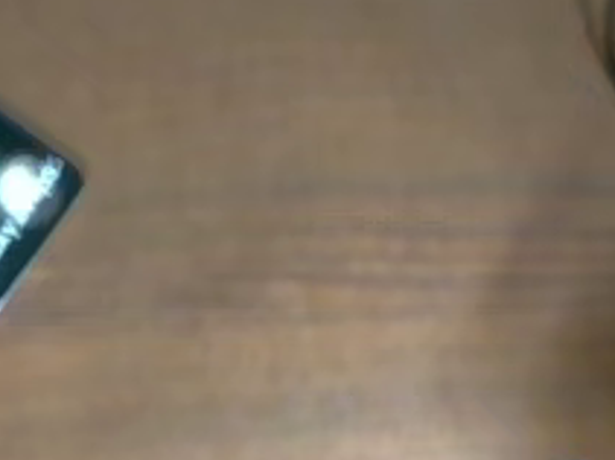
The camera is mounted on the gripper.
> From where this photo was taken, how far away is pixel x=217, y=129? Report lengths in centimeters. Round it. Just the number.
40
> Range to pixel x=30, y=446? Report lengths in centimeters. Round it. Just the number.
34
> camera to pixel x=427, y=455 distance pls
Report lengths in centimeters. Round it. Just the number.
41
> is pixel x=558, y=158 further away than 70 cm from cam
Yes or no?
No.
